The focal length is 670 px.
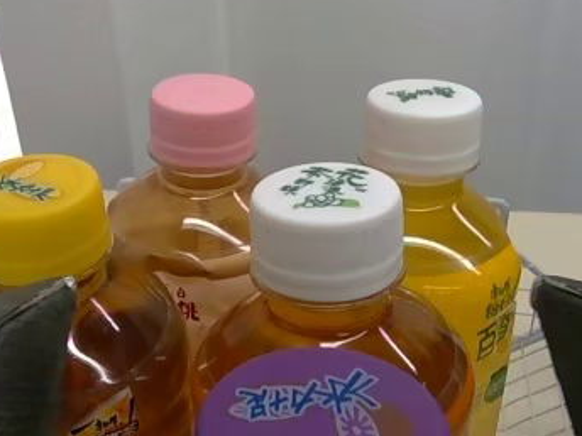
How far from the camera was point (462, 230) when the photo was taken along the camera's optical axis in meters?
0.188

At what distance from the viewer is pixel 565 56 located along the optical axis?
88.6 cm

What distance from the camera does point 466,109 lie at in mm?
176

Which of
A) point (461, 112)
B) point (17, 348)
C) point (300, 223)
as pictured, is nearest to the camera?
point (17, 348)

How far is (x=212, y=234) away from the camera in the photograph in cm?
19.6

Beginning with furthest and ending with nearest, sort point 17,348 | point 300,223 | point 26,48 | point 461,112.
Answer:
point 26,48
point 461,112
point 300,223
point 17,348

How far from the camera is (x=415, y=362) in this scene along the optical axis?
5.60 inches

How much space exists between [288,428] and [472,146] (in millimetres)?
123

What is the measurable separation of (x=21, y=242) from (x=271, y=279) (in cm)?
5.2

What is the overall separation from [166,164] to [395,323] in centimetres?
8.6

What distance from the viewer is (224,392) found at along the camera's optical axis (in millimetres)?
82

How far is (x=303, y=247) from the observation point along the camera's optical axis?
0.424 feet

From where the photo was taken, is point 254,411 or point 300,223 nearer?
point 254,411

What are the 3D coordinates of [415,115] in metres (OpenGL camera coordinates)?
(0.032, 0.026, -0.175)

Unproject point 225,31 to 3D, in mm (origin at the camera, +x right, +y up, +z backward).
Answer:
(-96, 274, -980)

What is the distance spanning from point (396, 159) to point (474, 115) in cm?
2.3

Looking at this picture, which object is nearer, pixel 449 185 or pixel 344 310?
pixel 344 310

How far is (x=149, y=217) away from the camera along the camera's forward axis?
0.199m

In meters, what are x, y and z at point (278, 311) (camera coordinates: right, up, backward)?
(-0.003, -0.020, -0.142)

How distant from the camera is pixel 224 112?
0.608ft

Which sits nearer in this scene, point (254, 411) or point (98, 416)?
point (254, 411)

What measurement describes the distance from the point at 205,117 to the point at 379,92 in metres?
0.049

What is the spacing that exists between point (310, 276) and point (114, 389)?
0.055 metres
